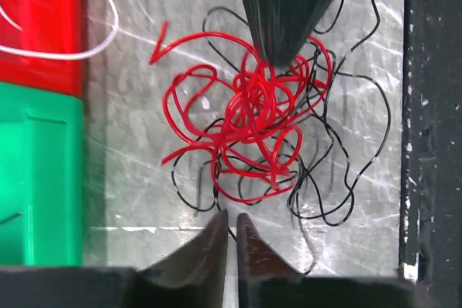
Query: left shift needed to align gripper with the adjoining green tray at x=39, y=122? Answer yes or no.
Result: yes
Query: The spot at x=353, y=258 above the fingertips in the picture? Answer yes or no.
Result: No.
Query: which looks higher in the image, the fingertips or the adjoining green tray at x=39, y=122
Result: The adjoining green tray at x=39, y=122 is higher in the image.
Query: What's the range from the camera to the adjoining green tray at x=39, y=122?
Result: 16.1 cm, roughly.
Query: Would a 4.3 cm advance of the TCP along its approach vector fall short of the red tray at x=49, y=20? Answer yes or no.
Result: yes
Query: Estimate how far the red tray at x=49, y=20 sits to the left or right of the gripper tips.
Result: About 10.1 cm to the left.
